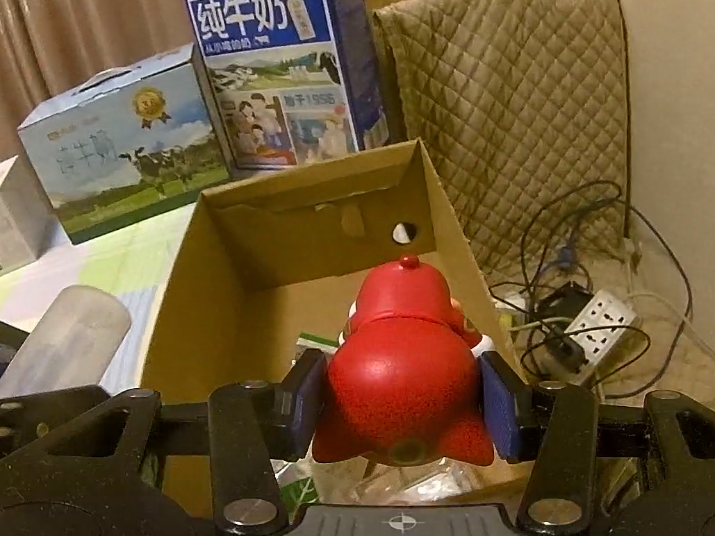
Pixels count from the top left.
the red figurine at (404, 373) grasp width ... 1.4 inches
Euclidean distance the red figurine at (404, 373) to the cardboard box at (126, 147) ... 25.6 inches
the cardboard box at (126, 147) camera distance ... 24.7 inches
